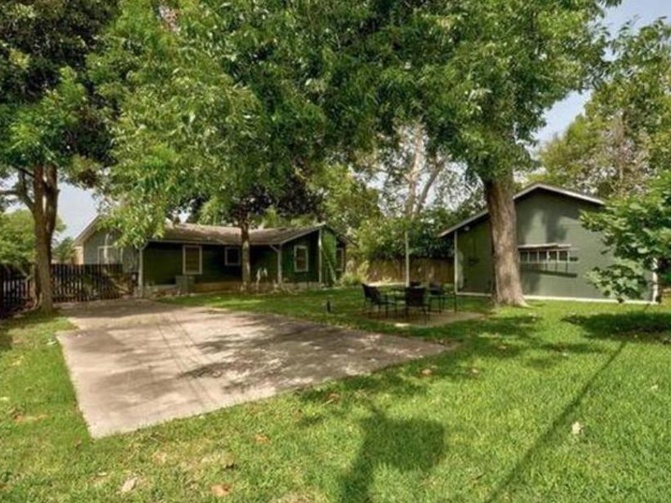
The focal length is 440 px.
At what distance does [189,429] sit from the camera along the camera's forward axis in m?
4.23

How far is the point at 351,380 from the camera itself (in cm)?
573

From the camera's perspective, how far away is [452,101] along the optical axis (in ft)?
15.7

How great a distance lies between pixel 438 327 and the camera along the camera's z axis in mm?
9679

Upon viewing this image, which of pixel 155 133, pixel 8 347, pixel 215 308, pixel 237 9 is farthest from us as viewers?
pixel 215 308

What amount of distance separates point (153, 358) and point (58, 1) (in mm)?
9757

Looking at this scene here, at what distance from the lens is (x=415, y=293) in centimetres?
1052

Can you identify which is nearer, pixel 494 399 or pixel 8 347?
pixel 494 399

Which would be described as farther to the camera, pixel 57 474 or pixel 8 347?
pixel 8 347

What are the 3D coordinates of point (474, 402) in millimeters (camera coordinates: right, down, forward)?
(1516, 1639, 4687)

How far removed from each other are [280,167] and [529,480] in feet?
14.5

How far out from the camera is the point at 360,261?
95.6 ft

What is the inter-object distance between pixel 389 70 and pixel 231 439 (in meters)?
3.98

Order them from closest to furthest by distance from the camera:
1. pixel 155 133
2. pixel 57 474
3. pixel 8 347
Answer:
pixel 57 474, pixel 155 133, pixel 8 347

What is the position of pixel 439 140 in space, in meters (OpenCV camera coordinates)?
(1.39, -1.46, 5.82)

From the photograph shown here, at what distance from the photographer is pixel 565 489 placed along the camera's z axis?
116 inches

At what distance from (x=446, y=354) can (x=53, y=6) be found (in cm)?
1243

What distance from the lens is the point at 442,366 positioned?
246 inches

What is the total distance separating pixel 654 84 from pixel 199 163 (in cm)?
1274

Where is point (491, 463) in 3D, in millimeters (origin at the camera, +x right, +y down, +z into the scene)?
(1209, 1640, 3328)

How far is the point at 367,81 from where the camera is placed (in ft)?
15.9

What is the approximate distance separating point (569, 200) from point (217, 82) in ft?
49.8

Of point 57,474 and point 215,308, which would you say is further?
point 215,308
